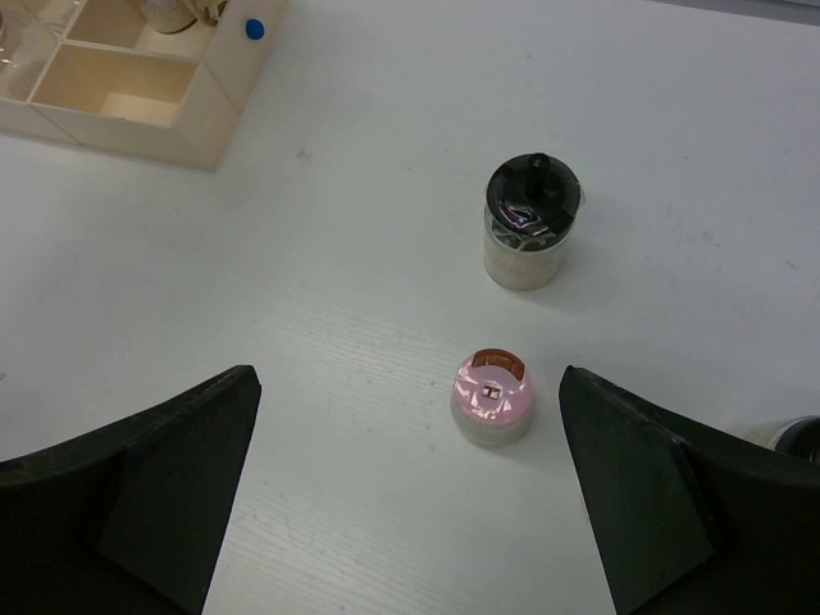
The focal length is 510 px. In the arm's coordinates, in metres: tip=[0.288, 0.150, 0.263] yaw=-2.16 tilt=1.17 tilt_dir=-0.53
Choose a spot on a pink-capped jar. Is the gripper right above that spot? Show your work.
Pink-capped jar: pixel (491, 404)
Going straight down, the gripper lands at: (457, 434)
Error right in the picture ≈ 0.026 m
Error up in the picture ≈ 0.010 m
Picture right, in the arm's axes = (cos(yaw), sin(yaw)) = (cos(-2.16), sin(-2.16)) = (-0.556, -0.831)
Picture up, in the arm's axes = (-sin(yaw), cos(yaw)) = (0.831, -0.556)
Move = error right · picture right + error up · picture up = 0.026 · (-0.556, -0.831) + 0.010 · (0.831, -0.556) = (-0.006, -0.027) m
Goal = tip + move = (0.288, 0.150) + (-0.006, -0.027) = (0.282, 0.123) m
Distance to move = √((-0.006)² + (-0.027)²) = 0.028 m
Lined up (within 0.02 m)? 0.028 ≥ 0.02, so no
